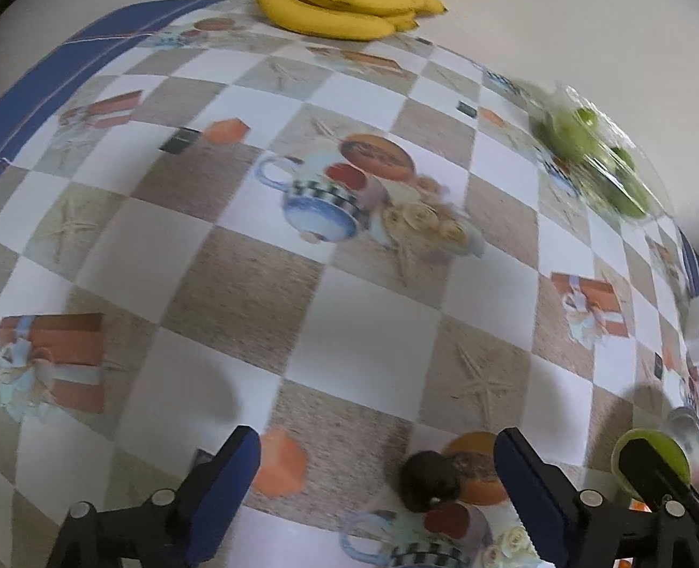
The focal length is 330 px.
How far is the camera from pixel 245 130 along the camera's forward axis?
7.99 inches

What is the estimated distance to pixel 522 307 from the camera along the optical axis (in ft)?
0.629

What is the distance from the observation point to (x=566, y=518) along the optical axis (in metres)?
0.052

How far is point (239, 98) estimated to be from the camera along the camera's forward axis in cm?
21.6

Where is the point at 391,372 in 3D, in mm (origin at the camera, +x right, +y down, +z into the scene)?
(20, 43, 157)

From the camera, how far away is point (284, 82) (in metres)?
0.234

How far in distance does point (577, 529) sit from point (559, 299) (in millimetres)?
190

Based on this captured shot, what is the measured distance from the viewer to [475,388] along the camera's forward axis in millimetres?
163

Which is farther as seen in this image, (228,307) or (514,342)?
(514,342)

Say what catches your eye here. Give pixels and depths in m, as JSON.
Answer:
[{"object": "dark round fruit", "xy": [428, 480], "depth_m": 0.120}]

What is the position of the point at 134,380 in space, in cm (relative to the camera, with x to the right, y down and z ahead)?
(-10.4, 4.1, 12.8)

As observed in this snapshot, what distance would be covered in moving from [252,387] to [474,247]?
0.510 feet

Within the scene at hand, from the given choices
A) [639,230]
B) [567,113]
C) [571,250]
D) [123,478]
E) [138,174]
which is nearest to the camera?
[123,478]

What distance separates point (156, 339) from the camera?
0.455ft

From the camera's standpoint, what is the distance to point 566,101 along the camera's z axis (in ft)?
0.884

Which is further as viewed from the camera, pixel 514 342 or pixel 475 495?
pixel 514 342

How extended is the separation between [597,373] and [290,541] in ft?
0.763

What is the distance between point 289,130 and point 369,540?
0.248 meters
